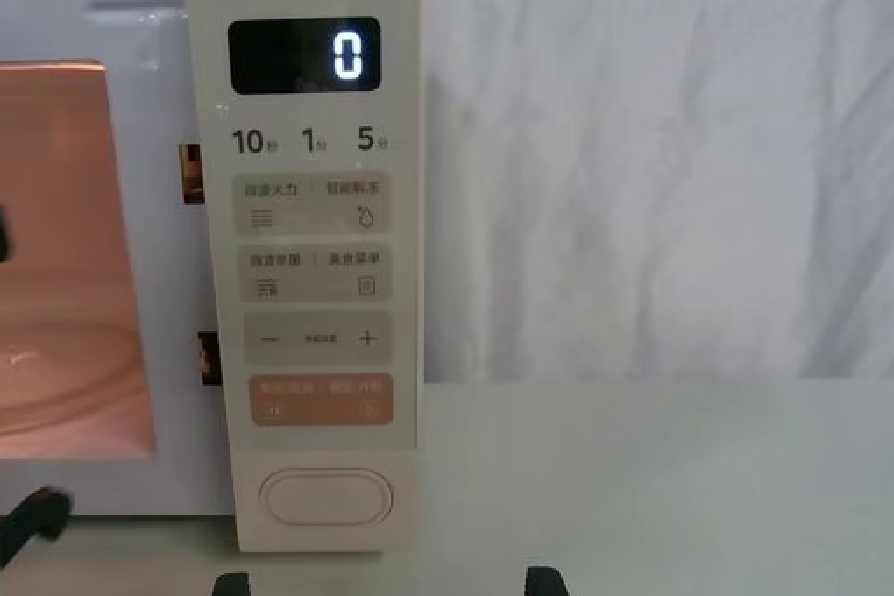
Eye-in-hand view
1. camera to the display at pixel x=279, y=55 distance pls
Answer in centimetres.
23.6 centimetres
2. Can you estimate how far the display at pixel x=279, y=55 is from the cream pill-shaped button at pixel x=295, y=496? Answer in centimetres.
17.4 centimetres
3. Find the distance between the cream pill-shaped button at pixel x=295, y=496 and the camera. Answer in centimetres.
29.7 centimetres
